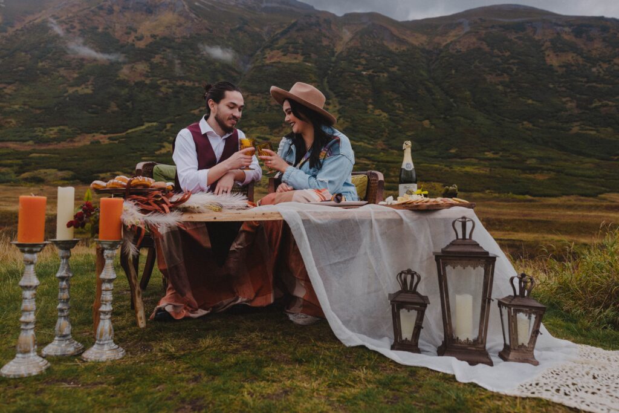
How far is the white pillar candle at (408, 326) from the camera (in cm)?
240.2
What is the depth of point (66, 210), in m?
2.17
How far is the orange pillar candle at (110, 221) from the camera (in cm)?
210.4
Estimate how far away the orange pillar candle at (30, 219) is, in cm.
195.2
